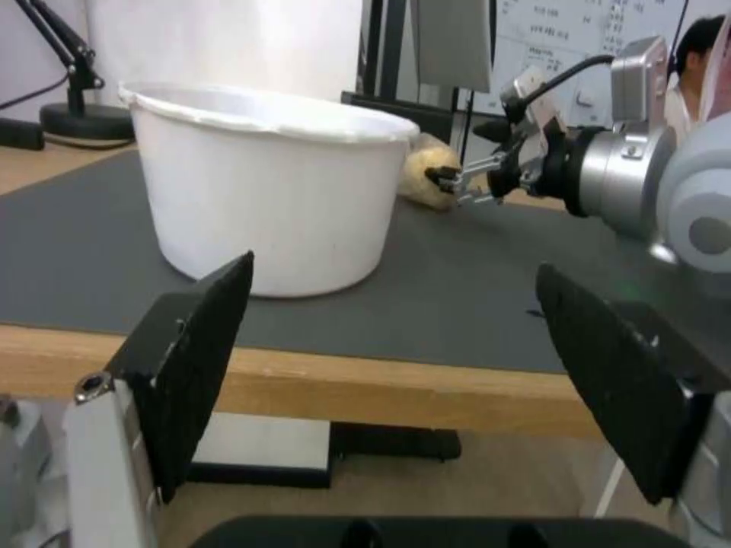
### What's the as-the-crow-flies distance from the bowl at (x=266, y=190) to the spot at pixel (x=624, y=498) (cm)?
149.2 cm

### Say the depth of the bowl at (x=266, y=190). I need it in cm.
22.7 cm

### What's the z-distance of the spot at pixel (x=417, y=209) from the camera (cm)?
50.6 cm

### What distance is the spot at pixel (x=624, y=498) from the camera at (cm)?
122.7 cm

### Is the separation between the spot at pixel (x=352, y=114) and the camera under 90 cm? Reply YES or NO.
YES

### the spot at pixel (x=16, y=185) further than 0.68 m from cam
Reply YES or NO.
NO

